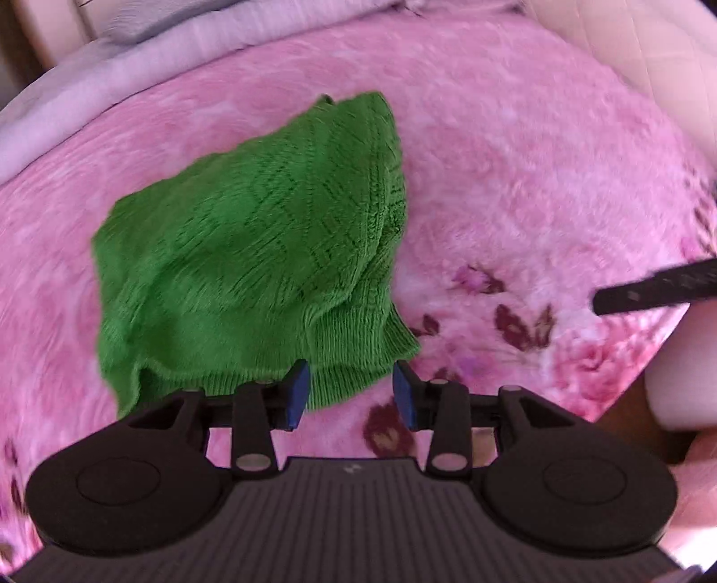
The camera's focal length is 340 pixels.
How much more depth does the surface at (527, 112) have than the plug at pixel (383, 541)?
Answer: I can't answer that: there isn't a plug in the photo.
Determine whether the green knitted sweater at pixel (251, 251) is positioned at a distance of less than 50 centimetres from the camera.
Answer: yes
